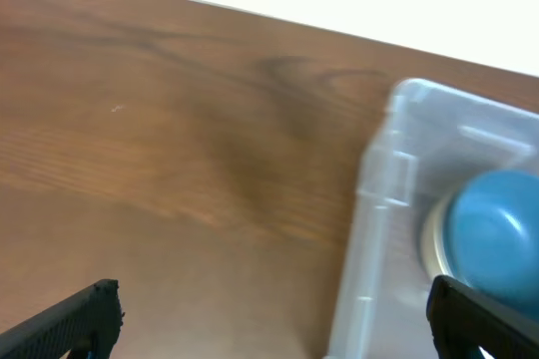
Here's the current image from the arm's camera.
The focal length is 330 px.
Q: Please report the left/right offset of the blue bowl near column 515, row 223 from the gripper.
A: Right: 30.3 centimetres.
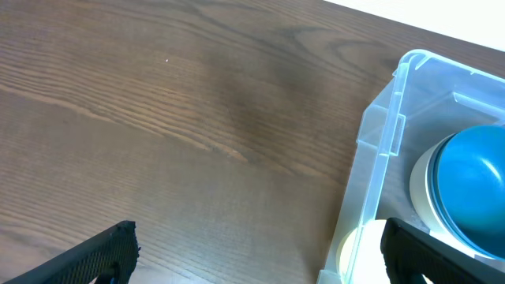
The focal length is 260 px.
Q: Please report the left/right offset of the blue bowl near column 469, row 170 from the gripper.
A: Right: 32.3 centimetres.
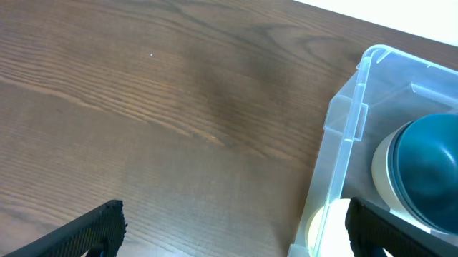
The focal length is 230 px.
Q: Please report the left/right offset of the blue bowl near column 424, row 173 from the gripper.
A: Right: 31.4 centimetres.
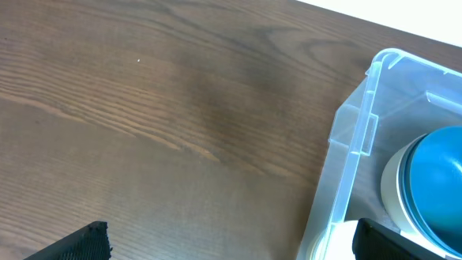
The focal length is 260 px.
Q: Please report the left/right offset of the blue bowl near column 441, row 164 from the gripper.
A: Right: 32.4 centimetres.
